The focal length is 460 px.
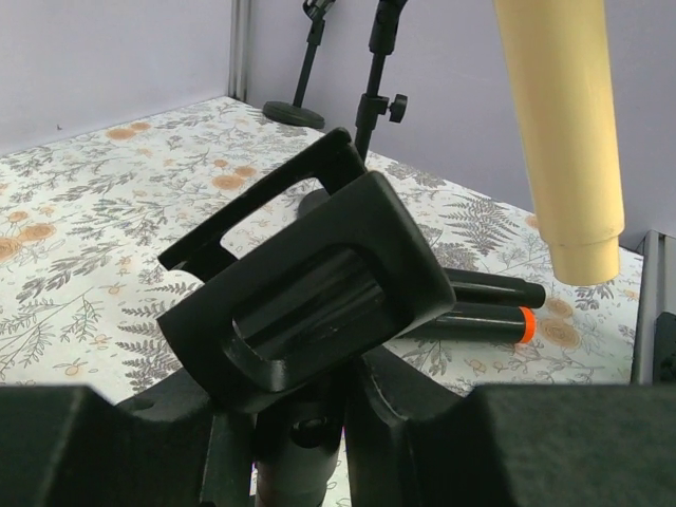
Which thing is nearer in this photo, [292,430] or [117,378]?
[292,430]

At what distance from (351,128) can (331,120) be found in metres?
0.04

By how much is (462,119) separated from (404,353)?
1.510 feet

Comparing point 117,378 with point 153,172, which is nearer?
point 117,378

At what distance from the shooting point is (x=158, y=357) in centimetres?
33.2

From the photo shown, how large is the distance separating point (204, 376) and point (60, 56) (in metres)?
0.67

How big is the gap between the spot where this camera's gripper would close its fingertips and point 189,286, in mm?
279

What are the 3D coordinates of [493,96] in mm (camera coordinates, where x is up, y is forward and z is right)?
(228, 677, 226)

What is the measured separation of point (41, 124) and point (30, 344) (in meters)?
0.40

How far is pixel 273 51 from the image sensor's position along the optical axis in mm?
824

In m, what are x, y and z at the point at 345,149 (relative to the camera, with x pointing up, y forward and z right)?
(0.019, 0.086, 0.001)

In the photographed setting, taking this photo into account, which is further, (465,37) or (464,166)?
(464,166)

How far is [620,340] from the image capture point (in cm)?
44.2

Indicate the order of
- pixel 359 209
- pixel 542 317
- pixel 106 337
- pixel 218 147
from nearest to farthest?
pixel 359 209, pixel 106 337, pixel 542 317, pixel 218 147

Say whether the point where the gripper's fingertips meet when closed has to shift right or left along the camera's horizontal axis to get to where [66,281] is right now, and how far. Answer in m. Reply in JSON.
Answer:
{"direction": "left", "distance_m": 0.225}

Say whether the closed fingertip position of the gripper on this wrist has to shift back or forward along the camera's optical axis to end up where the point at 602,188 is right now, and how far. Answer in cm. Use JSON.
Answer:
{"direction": "forward", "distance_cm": 2.5}

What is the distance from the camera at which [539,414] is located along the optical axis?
33mm

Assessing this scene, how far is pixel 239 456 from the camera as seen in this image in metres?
0.09

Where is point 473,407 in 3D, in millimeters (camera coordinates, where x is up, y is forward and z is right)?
(-13, 38, 11)

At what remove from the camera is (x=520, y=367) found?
0.39 m

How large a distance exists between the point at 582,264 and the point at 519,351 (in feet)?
0.79

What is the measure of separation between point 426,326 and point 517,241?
0.809ft

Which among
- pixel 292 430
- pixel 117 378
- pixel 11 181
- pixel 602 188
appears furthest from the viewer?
pixel 11 181

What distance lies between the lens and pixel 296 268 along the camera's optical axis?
75 millimetres

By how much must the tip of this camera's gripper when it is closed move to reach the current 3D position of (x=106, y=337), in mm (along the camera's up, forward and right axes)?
(-45, 190, -168)

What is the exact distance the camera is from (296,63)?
0.81 metres

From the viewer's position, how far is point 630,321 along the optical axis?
47.0 cm
